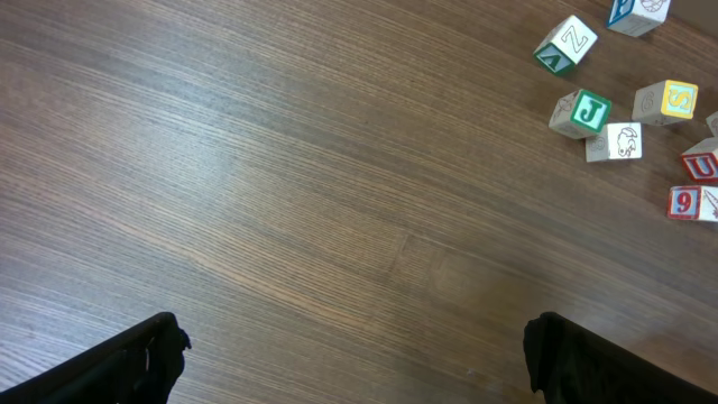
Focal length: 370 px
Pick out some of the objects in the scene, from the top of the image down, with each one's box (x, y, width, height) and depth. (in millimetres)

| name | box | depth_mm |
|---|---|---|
| wooden alphabet block | [534, 16, 63, 59] | 305 |
| wooden alphabet block | [632, 80, 66, 46] | 311 |
| wooden alphabet block | [549, 90, 62, 49] | 305 |
| wooden alphabet block | [586, 122, 56, 41] | 308 |
| wooden alphabet block | [668, 186, 50, 36] | 314 |

